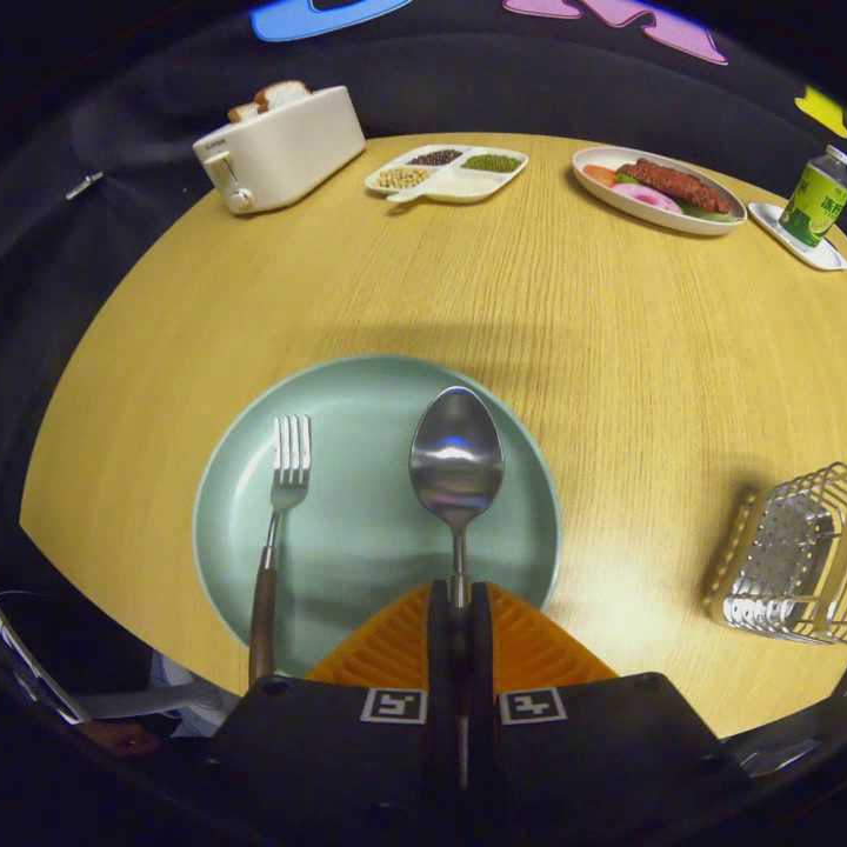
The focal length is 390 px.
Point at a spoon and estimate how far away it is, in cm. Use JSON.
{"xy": [458, 445], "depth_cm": 17.0}
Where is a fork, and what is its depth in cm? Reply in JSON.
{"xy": [291, 460], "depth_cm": 21.9}
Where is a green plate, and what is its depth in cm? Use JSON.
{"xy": [364, 551], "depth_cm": 20.0}
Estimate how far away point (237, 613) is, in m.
0.176
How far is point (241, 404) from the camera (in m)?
0.253
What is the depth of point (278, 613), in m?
0.186
